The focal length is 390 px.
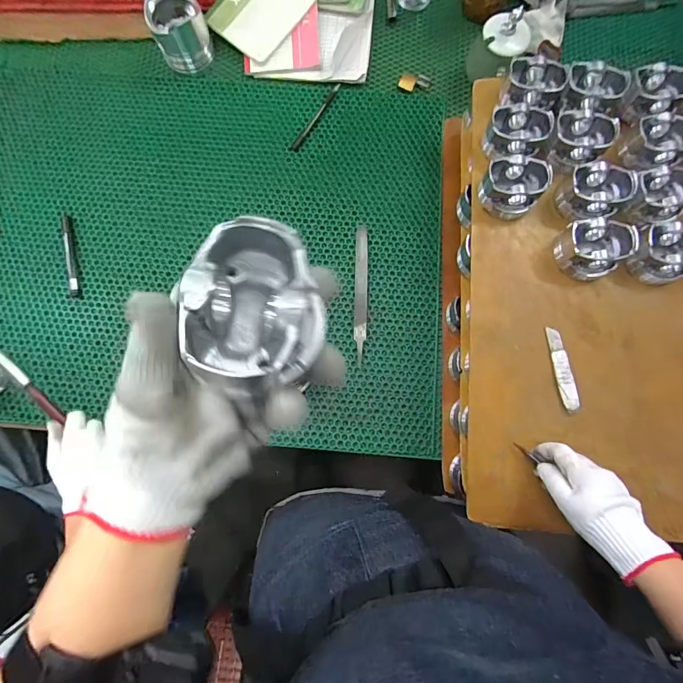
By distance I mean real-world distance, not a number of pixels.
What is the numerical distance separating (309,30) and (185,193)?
0.370 metres

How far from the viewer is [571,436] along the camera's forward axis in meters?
0.498

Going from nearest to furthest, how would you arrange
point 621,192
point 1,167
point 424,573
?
point 424,573, point 621,192, point 1,167

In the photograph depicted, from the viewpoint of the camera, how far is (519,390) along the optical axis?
1.659ft

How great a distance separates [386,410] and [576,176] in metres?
0.421

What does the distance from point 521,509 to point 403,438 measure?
18.9 cm

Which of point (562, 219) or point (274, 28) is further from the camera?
point (274, 28)

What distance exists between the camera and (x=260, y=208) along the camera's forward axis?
669 mm

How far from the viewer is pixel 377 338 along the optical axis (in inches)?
24.84

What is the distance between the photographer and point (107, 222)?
67.2cm

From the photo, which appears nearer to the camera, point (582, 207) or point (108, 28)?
point (582, 207)

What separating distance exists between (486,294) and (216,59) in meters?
0.648

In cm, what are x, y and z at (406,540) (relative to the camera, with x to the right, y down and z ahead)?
(5.7, 17.3, 34.2)

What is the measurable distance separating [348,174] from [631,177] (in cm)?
41.0

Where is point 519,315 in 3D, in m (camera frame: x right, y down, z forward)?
(0.237, -0.035, 0.524)

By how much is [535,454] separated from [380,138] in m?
0.568

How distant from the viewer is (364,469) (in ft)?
4.269

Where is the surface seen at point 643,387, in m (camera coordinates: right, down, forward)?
(0.395, 0.060, 0.513)

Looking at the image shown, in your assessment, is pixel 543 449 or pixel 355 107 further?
pixel 355 107

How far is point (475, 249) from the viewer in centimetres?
54.2

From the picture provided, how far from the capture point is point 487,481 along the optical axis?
0.486 metres

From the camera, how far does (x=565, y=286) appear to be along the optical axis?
0.533 meters

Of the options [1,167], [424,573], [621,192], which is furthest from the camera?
[1,167]
